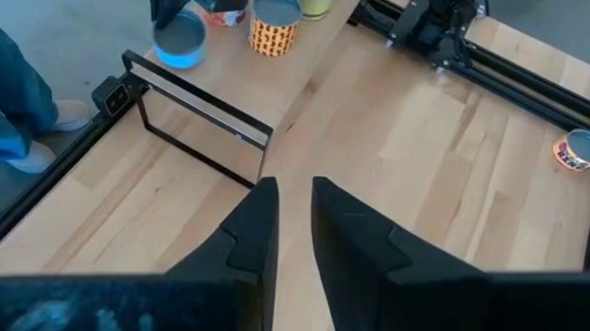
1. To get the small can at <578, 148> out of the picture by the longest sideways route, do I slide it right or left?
left
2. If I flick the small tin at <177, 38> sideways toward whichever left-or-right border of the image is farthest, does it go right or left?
right
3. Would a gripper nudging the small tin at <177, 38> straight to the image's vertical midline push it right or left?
right
